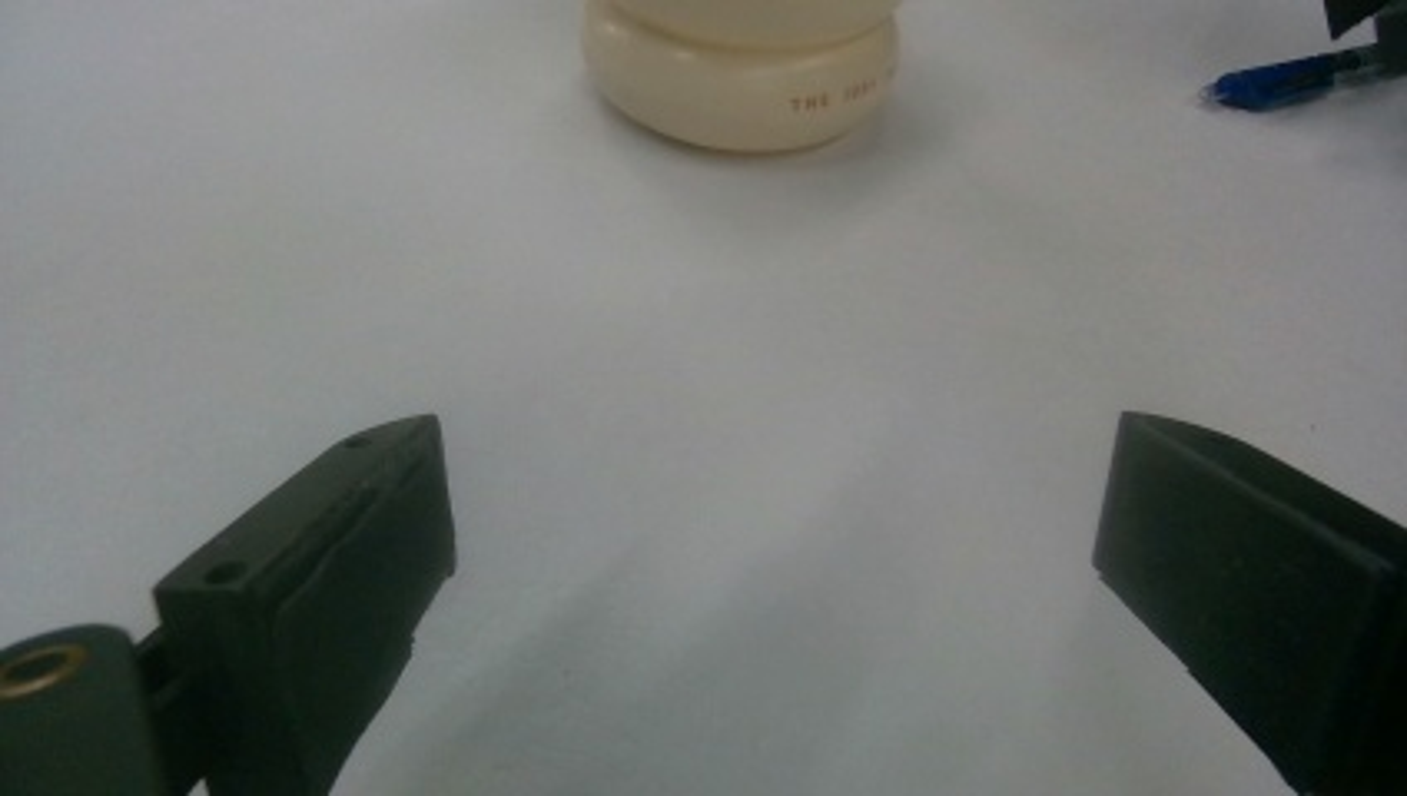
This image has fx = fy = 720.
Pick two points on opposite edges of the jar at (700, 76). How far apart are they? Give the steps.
Actual span ≈ 9.3 cm
Opposite edges: (589, 76), (890, 76)
Span in pixels = 890 - 589 = 301 px
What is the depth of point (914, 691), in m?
0.12
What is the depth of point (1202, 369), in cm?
17.9
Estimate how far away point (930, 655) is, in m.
0.13
